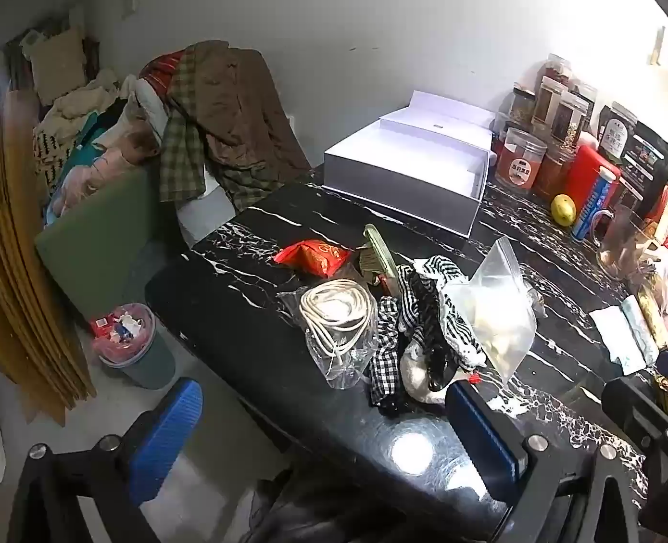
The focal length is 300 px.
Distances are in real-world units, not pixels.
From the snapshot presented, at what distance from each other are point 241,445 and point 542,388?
2.845 feet

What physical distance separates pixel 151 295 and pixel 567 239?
634mm

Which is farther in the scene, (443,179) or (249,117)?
(249,117)

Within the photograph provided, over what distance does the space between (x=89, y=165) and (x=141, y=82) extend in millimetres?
448

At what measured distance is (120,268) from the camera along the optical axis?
0.869 m

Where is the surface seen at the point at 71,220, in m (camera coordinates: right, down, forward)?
(-0.823, -0.186, 0.649)

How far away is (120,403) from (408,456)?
1146 mm

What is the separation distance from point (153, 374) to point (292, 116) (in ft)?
3.426

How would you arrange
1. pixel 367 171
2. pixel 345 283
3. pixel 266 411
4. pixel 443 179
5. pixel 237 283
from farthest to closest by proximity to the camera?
pixel 443 179
pixel 367 171
pixel 237 283
pixel 345 283
pixel 266 411

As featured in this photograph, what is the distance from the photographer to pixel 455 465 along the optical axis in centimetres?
17.8

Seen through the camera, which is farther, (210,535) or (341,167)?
(210,535)

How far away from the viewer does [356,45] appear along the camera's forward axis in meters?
0.679

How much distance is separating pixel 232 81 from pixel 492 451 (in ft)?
3.196

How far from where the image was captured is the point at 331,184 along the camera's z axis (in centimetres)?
42.7

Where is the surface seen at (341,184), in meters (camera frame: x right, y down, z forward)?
(0.012, -0.126, 0.418)

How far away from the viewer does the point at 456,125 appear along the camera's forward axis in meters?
0.564

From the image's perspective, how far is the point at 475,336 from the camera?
18.0cm

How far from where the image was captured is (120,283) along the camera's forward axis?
889 mm

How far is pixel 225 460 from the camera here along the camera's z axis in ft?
2.425

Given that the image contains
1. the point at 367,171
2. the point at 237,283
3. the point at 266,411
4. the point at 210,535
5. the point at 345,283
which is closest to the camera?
the point at 266,411

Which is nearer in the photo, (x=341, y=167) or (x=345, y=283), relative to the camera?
(x=345, y=283)

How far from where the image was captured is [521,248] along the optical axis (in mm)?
366

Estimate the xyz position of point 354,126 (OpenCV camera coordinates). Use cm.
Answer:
(7.0, -46.8, 87.1)
